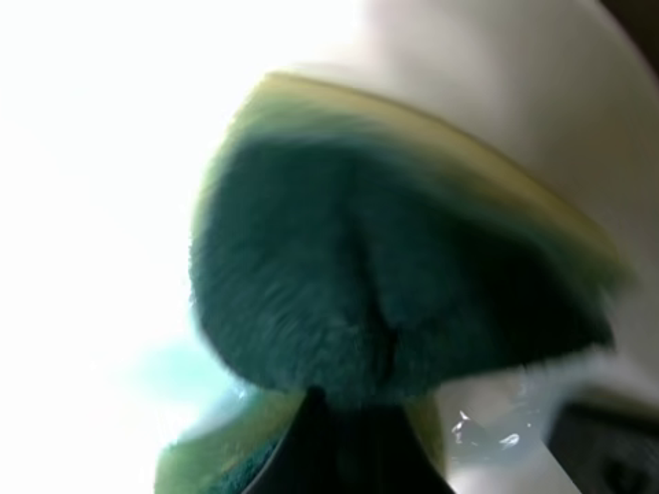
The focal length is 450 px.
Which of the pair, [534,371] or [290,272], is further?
[534,371]

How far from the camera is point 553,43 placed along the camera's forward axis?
0.290ft

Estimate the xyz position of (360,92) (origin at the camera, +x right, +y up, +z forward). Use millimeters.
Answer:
(6, 32, 91)

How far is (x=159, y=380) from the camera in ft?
0.356

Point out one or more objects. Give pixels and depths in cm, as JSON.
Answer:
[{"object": "sponge", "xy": [380, 275], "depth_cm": 9.9}, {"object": "plate", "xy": [51, 206], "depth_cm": 8.8}]

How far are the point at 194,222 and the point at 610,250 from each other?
10.2 cm

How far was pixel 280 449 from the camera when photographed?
6.6 centimetres

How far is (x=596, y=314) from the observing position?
11.8cm

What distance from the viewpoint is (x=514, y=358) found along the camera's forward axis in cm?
11.6

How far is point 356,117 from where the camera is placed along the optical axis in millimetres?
92

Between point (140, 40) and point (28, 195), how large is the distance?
36 millimetres

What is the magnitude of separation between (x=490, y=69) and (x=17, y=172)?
3.69 inches

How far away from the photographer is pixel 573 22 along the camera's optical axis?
3.37 inches

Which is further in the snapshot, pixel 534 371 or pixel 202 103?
pixel 534 371

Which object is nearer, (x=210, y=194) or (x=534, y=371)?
(x=210, y=194)

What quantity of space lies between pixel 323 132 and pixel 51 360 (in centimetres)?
7.8

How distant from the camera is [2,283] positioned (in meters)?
0.093

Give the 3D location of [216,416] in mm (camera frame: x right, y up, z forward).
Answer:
(-28, -43, 113)
